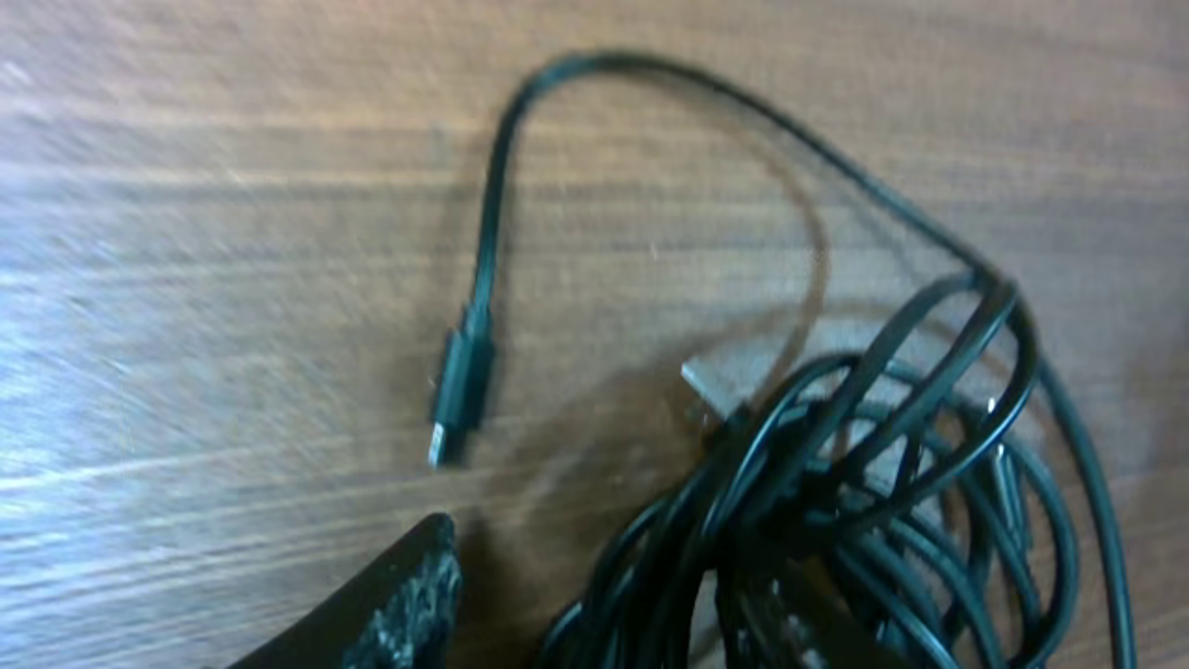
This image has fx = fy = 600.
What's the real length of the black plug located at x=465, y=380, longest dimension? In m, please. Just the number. 0.028
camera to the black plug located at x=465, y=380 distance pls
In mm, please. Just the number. 107
